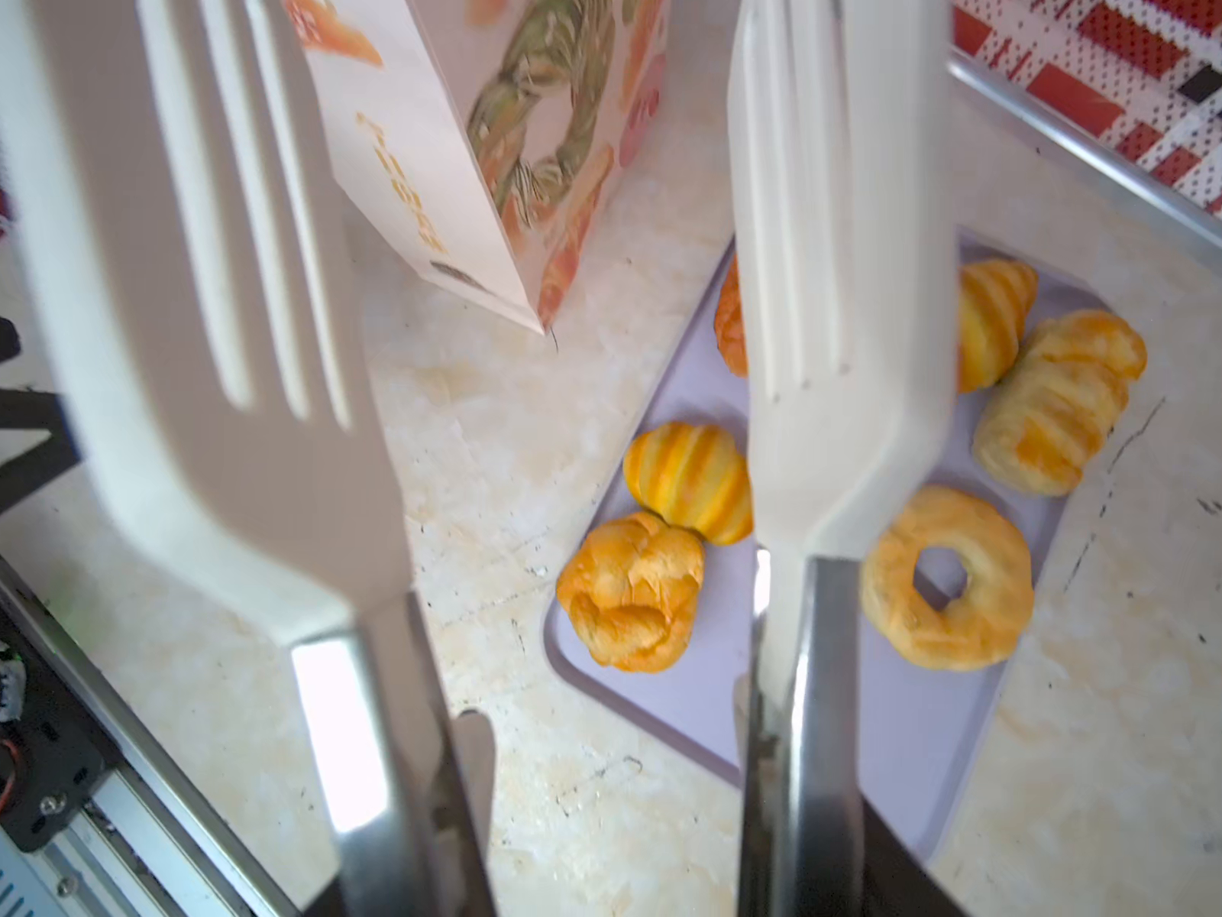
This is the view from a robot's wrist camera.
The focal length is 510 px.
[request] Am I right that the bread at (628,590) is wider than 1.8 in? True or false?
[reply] True.
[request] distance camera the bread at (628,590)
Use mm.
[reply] 300 mm.
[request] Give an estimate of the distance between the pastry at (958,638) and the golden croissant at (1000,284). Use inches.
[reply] 8.1 in.
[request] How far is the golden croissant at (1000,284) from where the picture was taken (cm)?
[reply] 32.1 cm.
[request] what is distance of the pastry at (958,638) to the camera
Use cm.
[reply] 30.3 cm.
